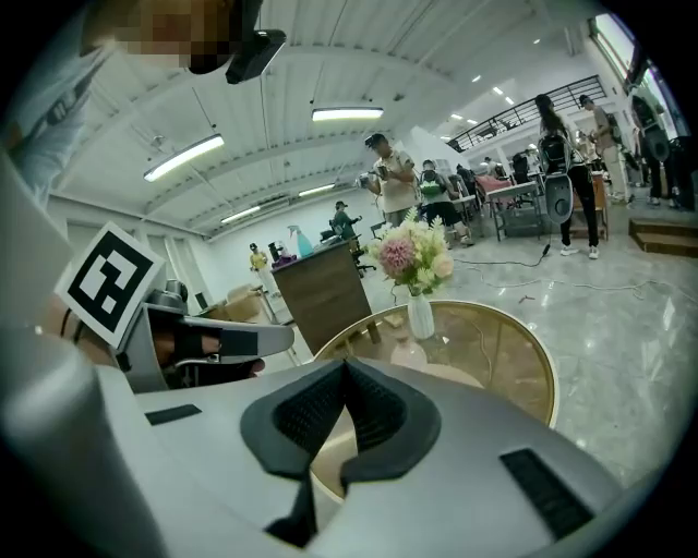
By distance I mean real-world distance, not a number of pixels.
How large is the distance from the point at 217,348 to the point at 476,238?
143.47 inches

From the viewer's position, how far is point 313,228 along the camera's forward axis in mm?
4977

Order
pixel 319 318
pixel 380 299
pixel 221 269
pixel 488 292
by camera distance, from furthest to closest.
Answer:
1. pixel 221 269
2. pixel 380 299
3. pixel 488 292
4. pixel 319 318

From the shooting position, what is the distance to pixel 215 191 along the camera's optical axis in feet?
9.010

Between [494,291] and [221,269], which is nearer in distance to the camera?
[494,291]

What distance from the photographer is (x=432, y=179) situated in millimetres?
2178

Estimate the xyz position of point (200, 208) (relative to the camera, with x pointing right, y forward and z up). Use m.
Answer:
(-3.617, 3.084, 1.641)

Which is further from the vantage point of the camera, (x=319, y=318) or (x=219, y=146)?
(x=219, y=146)

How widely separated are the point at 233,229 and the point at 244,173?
217.7 cm

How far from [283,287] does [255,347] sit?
79.2 centimetres

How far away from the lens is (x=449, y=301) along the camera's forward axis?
51.1 centimetres

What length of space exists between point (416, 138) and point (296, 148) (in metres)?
2.547

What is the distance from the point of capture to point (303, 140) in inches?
101.05

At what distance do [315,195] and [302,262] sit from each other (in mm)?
4663

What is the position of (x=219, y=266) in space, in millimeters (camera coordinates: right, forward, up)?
(-4055, 4477, 285)

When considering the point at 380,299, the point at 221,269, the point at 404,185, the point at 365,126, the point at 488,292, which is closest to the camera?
the point at 488,292

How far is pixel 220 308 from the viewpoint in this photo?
2931mm

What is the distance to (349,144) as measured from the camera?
10.535 ft

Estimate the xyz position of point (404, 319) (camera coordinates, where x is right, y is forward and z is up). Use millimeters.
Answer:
(208, 577, -164)

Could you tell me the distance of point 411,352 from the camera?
1.007 feet

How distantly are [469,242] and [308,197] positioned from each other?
14.555 feet

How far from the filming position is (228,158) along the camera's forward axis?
2134mm

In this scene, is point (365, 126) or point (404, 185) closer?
point (404, 185)
